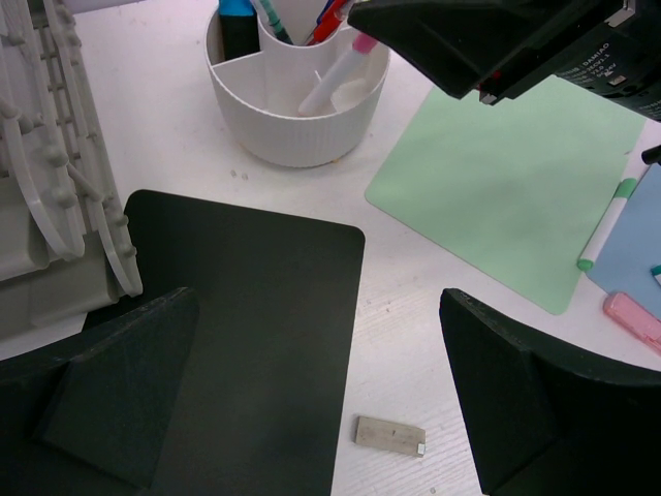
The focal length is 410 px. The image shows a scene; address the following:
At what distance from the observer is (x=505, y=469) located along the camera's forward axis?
95mm

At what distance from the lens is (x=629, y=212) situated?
405 millimetres

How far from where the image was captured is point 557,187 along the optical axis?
0.407 m

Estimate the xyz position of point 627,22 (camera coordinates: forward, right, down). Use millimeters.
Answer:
(165, 122, -96)

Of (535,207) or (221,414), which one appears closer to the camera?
(221,414)

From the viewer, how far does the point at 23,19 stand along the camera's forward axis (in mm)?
281

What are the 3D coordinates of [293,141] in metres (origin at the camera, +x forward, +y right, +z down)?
(0.325, -0.032, -0.090)

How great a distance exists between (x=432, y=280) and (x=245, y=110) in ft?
0.697

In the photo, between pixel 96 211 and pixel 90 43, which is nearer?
pixel 96 211

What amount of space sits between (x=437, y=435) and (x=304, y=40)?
33.5 centimetres

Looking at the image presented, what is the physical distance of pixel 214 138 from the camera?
38.9 cm

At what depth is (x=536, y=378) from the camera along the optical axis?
0.261 feet

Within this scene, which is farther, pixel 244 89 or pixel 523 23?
pixel 244 89

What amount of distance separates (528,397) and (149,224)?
34.3 cm

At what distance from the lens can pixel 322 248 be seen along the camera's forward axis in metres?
0.363

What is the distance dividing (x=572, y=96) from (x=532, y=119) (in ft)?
0.207

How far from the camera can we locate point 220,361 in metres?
0.324

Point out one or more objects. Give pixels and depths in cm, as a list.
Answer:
- pink-capped marker (336, 78): 28.0 cm
- black mat (248, 310): 33.9 cm
